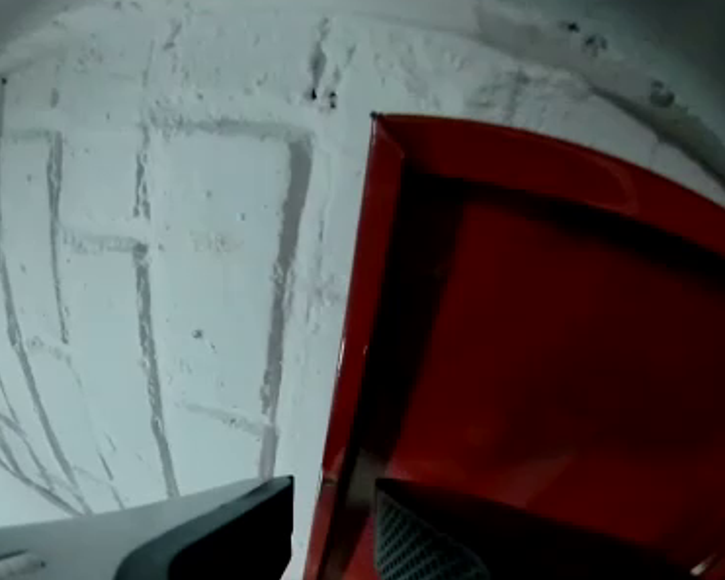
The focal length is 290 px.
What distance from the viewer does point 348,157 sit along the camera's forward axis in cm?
10.2

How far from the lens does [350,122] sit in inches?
3.87

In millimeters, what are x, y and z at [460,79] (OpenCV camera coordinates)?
(34, -73, 92)

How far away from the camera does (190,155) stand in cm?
10.1

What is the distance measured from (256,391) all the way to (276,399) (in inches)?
0.40

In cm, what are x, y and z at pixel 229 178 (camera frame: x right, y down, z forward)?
(-4.9, -4.3, 10.4)

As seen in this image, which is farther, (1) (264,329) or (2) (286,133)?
(1) (264,329)

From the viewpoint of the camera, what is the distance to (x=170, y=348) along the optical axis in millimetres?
123

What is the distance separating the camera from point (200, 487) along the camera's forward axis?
150mm

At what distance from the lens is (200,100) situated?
0.313ft

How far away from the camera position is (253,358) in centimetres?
12.4

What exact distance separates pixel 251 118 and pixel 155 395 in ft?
0.468

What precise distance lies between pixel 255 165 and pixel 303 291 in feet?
0.168

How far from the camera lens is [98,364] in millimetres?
127

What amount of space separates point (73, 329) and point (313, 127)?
164 millimetres

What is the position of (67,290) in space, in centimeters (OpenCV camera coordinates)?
(-15.5, -0.7, 11.6)

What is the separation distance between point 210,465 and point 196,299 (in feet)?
0.352

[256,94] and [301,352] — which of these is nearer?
[256,94]

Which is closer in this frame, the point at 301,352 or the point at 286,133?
the point at 286,133

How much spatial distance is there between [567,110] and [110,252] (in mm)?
197

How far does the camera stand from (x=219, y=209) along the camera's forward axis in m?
0.107
